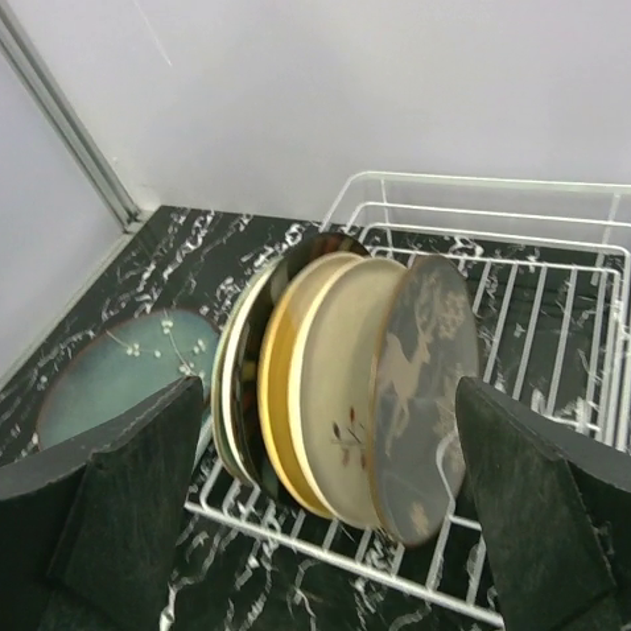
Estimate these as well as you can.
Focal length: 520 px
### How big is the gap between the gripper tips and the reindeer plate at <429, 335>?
10.5 inches

